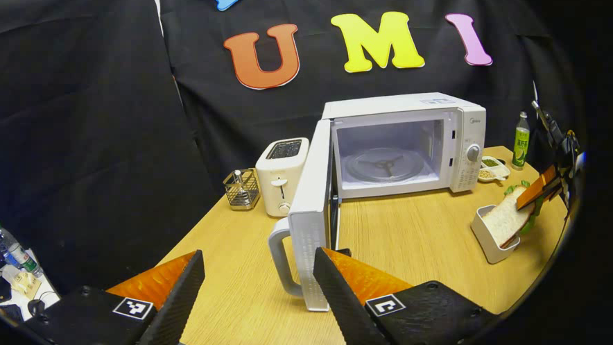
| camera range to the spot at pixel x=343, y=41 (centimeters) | 68.7 |
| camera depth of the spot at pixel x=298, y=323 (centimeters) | 25.3 |
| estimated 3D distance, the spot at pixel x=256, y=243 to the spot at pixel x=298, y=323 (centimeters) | 22.9 |
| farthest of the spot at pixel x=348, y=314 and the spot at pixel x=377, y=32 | spot at pixel x=377, y=32 |
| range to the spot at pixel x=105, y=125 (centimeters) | 50.3 |
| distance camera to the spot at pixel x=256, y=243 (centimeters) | 44.2 |
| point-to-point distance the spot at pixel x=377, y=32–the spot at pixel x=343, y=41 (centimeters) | 15.3 |
